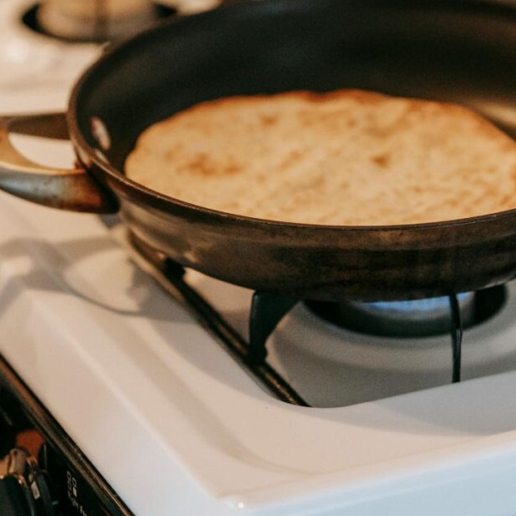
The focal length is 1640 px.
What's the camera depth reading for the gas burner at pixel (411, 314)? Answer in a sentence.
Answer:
It's roughly 678 millimeters from the lens.
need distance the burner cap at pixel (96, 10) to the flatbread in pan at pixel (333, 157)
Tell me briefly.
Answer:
Just about 241 millimeters.
